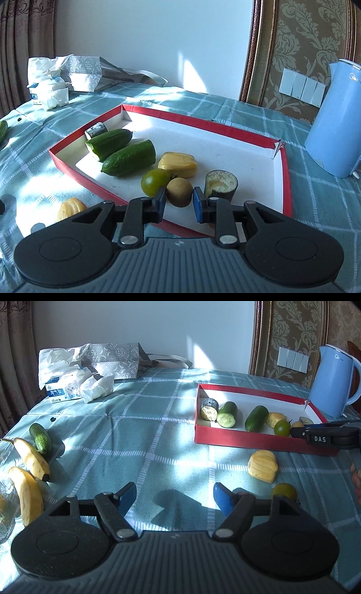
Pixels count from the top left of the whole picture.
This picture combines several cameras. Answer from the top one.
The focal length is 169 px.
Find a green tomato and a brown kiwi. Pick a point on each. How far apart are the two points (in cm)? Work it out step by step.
Green tomato: pixel (154, 181), depth: about 17.4 cm
Brown kiwi: pixel (180, 192), depth: about 13.2 cm
Offset in the image plane: about 2.6 cm
Depth offset = 17.4 - 13.2 = 4.2 cm
Straight-line distance = sqrt(offset in the image plane^2 + depth offset^2) = sqrt(2.6^2 + 4.2^2) = 4.9 cm
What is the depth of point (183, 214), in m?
0.175
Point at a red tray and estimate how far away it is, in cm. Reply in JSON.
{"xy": [286, 176], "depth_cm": 18.3}
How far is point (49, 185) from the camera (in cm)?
18.4
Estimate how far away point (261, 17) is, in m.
0.355
